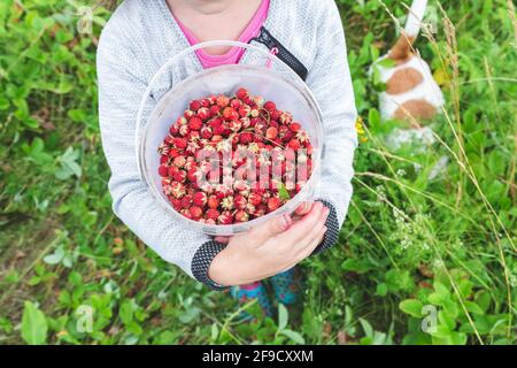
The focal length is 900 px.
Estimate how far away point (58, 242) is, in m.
1.273
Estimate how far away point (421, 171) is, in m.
1.164
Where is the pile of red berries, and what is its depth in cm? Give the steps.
Pixel: (230, 142)
Endpoints: (160, 175), (309, 140)
Size in pixels = sqrt((309 - 160)^2 + (175 - 140)^2) = 153 px
Actual size ≈ 15.3 cm
Distance = focal length * actual size / size in pixels = 900 * 15.3 / 153 = 90.0 cm
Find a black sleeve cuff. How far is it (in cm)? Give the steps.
Pixel: (330, 230)
Endpoints: (321, 252), (333, 206)
Size in pixels = sqrt((333 - 321)^2 + (252 - 206)^2) = 48 px
Actual size ≈ 5.1 cm
Distance = focal length * actual size / size in pixels = 900 * 5.1 / 48 = 95.6 cm
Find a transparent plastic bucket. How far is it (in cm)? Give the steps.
Pixel: (228, 85)
Endpoints: (138, 156), (310, 94)
Size in pixels = sqrt((310 - 138)^2 + (156 - 94)^2) = 183 px
Actual size ≈ 19.2 cm
Distance = focal length * actual size / size in pixels = 900 * 19.2 / 183 = 94.4 cm
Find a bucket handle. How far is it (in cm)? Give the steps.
Pixel: (179, 56)
Endpoints: (137, 114), (248, 44)
Size in pixels = sqrt((248 - 137)^2 + (114 - 44)^2) = 131 px
Actual size ≈ 13.5 cm
Distance = focal length * actual size / size in pixels = 900 * 13.5 / 131 = 92.7 cm
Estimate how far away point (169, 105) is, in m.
0.949
